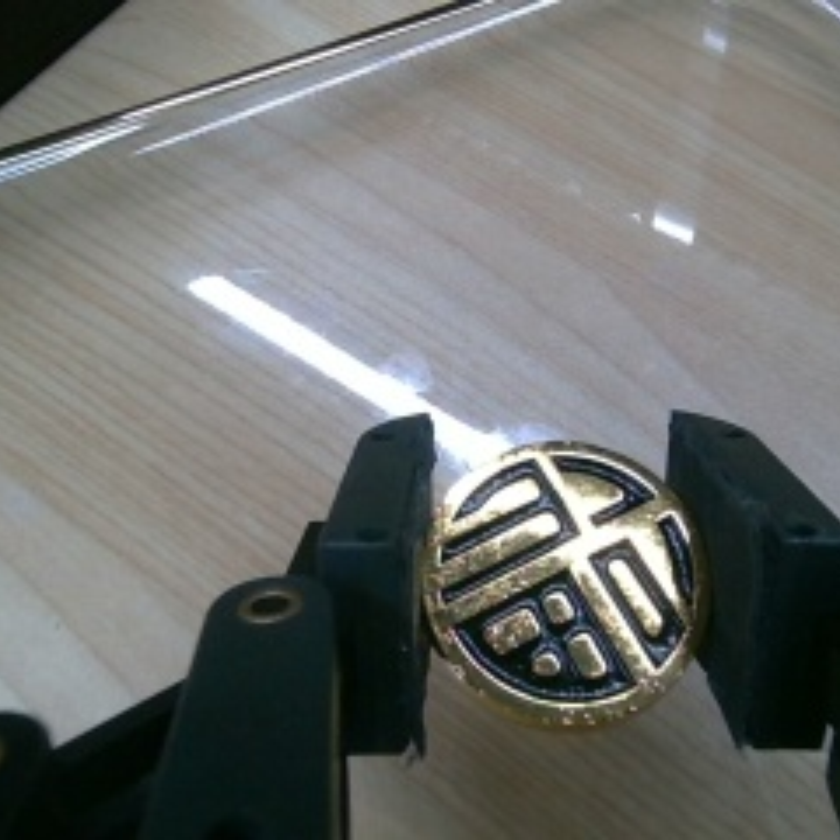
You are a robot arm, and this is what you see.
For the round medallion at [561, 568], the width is 3.1 cm.
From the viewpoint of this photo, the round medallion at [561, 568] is 8.3 cm away.
